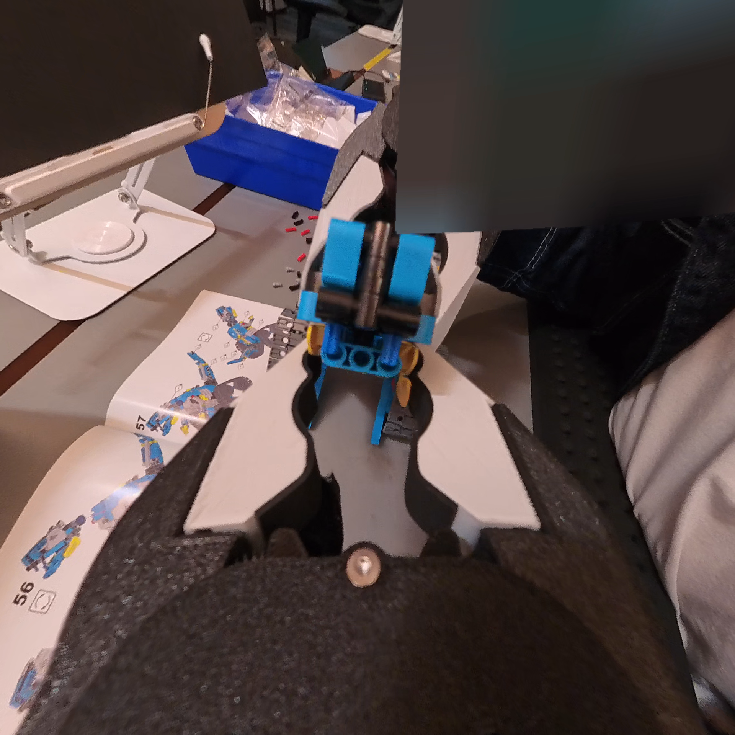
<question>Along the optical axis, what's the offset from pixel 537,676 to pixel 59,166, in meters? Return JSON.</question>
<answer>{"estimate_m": 0.197}</answer>
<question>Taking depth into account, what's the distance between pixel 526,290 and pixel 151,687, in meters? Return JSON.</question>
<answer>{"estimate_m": 0.410}</answer>
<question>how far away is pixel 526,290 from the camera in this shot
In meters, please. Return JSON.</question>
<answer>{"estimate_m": 0.363}</answer>
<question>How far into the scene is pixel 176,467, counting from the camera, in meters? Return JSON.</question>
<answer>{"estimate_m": 0.073}</answer>
